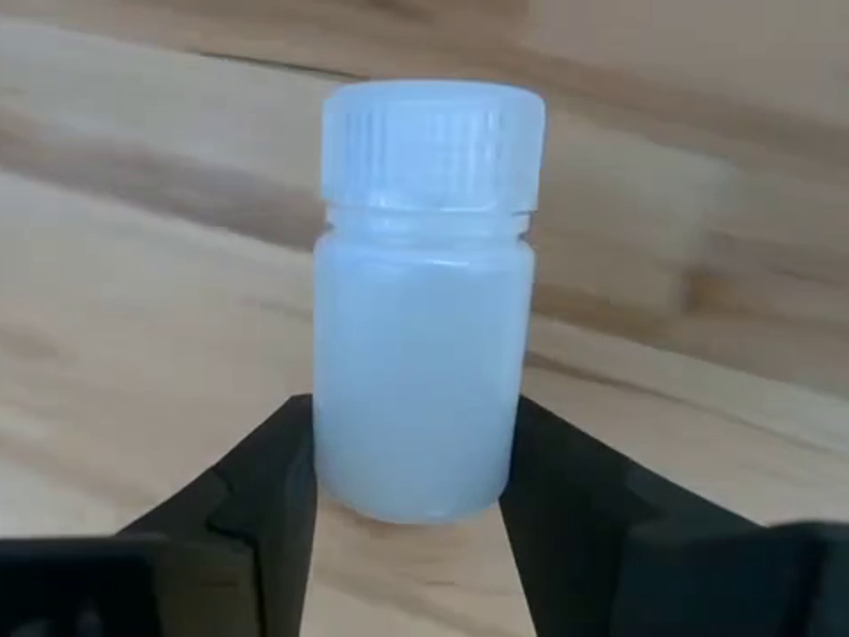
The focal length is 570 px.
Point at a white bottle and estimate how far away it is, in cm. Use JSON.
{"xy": [430, 142], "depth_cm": 7.6}
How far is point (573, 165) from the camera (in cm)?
12.9
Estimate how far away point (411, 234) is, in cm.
7.8
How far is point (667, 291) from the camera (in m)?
0.129
